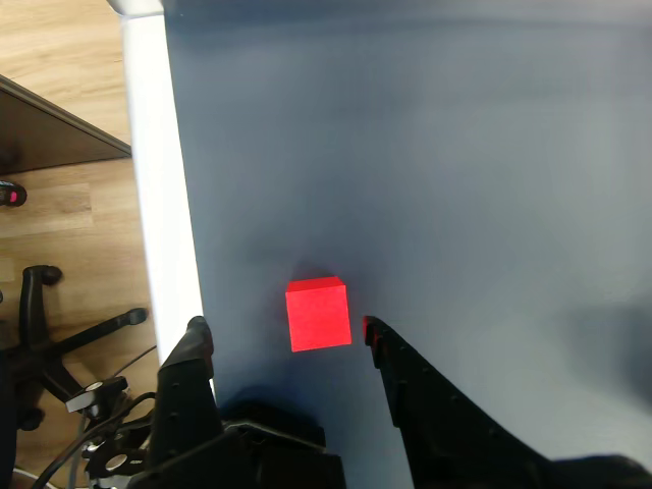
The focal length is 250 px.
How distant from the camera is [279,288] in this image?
0.22 metres

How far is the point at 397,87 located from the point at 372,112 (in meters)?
0.03

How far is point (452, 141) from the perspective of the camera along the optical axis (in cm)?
21.7

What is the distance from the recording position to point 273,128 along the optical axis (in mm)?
217

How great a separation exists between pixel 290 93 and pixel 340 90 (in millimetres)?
43

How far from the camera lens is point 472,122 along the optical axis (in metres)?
0.22

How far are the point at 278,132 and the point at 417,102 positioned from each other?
12.2cm

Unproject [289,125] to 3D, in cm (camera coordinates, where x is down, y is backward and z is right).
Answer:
(-10.2, -21.6, -2.5)

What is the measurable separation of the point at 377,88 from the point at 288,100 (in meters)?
0.08

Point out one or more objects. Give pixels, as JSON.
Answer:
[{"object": "red cube", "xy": [318, 314]}]

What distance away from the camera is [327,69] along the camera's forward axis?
0.701 feet

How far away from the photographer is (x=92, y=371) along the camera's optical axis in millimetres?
965

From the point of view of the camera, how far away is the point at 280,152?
0.714 ft

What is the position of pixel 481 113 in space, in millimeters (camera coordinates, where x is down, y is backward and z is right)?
(-113, -216, 141)

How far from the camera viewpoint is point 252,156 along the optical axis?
0.22 m
